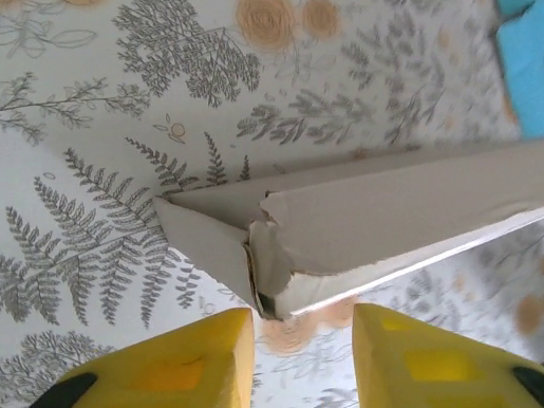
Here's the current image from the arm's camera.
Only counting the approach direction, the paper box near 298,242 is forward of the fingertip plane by 2.0 cm.
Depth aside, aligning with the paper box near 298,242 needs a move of 0.1 cm to the left and 0.9 cm up.
